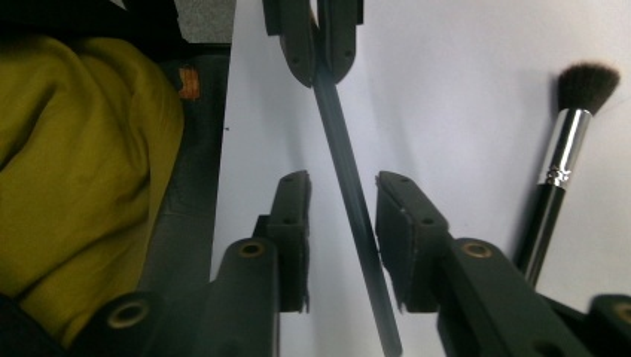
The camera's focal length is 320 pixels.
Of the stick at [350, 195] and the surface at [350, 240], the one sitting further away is the surface at [350, 240].
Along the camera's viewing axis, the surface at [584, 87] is 165 millimetres out.
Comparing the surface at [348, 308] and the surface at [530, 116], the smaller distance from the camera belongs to the surface at [348, 308].
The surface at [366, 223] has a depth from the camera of 97 millimetres.
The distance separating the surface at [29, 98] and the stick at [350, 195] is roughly 260 millimetres.
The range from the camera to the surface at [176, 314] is 61 millimetres.
